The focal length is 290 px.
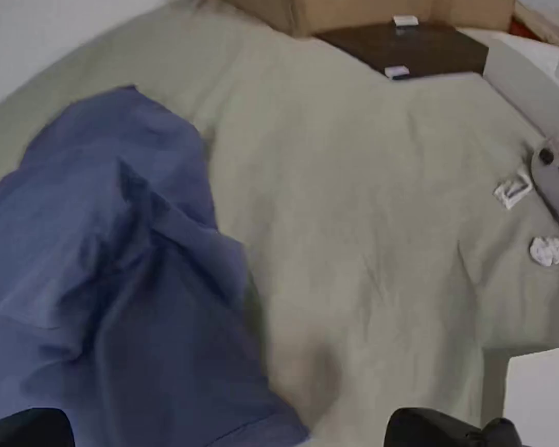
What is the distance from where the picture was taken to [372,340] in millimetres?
140

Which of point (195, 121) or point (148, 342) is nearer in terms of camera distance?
point (148, 342)

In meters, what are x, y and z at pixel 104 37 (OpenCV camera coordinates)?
(-0.422, -0.523, 0.590)

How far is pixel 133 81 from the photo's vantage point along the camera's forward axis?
34.8cm

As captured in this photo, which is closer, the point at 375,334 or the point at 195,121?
the point at 375,334

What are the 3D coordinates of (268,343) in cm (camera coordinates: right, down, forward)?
(-0.4, 6.2, 14.3)

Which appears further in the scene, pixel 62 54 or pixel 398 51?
pixel 62 54

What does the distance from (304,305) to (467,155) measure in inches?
7.33

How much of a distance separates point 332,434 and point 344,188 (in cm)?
15.0

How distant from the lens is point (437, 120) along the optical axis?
0.777 ft

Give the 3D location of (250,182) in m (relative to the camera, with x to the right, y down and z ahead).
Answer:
(-0.020, -0.030, 0.208)

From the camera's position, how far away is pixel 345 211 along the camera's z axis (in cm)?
18.7

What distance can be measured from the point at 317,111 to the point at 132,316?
22.4 cm

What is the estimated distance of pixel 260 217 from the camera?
190 mm

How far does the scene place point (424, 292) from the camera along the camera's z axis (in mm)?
153

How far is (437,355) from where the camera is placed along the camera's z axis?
13.2 centimetres

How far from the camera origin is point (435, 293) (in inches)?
5.97

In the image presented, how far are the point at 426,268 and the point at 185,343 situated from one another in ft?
0.506

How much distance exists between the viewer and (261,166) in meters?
0.216

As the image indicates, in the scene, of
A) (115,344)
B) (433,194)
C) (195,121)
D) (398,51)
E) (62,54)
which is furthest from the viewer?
(62,54)

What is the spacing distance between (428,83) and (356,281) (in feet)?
0.816

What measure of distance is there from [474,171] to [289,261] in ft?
0.548

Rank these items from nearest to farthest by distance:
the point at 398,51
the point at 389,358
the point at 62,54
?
the point at 389,358
the point at 398,51
the point at 62,54
